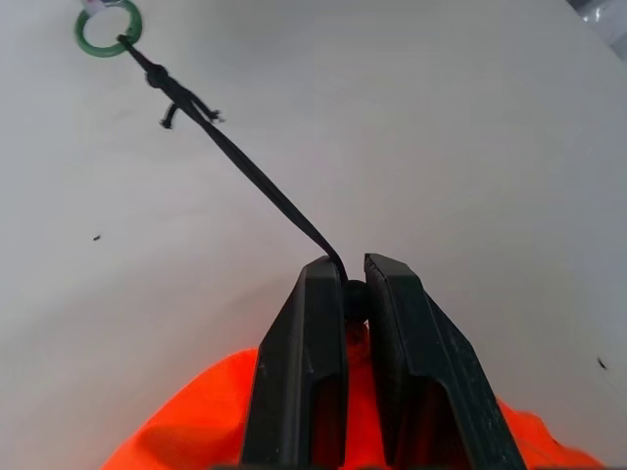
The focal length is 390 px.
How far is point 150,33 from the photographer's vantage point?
175 mm

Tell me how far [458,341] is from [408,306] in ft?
0.034

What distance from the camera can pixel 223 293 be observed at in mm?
124

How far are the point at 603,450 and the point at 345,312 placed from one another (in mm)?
83

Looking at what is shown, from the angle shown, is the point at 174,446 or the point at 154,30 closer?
the point at 174,446

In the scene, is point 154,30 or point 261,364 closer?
point 261,364

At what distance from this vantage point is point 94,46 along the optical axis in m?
0.175

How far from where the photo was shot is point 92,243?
0.456 ft

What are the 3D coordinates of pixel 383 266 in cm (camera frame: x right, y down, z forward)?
(1.5, 0.7, 8.5)

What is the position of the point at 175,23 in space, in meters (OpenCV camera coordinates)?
(-0.063, -0.098, 0.176)

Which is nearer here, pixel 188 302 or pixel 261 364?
pixel 261 364

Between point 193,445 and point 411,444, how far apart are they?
0.046 m

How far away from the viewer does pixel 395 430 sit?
66 mm

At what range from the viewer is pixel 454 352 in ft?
0.212

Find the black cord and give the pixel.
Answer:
[245,167]

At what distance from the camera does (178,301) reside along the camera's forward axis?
126 mm

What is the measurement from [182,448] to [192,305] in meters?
0.051

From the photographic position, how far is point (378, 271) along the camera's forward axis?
8.3 cm
